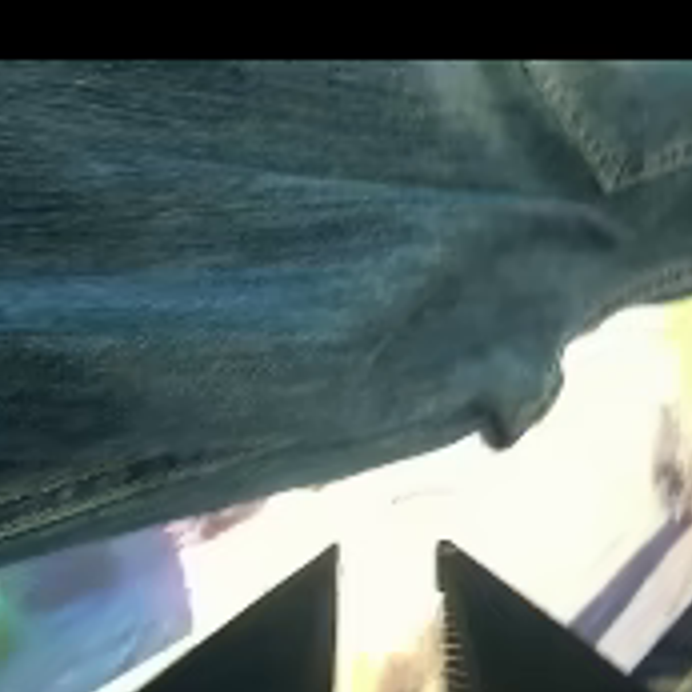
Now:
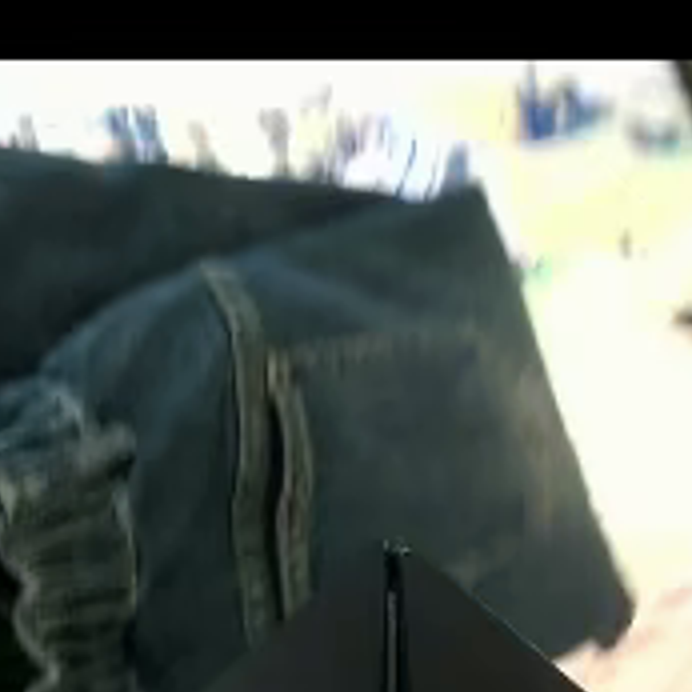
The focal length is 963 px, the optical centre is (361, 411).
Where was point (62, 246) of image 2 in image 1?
out of view
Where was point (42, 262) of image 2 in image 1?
out of view
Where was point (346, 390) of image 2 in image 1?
out of view
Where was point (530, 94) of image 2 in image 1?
out of view
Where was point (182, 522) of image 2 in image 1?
out of view
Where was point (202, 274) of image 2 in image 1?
out of view
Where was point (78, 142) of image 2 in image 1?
out of view
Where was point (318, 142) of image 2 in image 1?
out of view
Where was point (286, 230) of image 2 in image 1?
out of view
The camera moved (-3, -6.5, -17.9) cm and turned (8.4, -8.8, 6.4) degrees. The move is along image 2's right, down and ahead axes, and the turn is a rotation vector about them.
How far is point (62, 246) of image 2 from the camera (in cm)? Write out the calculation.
Match in image 1: out of view, so can't triangulate
Depth by eye ≈ 36.4 cm
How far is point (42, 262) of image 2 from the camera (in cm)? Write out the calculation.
Match in image 1: out of view, so can't triangulate
Depth by eye ≈ 35.8 cm
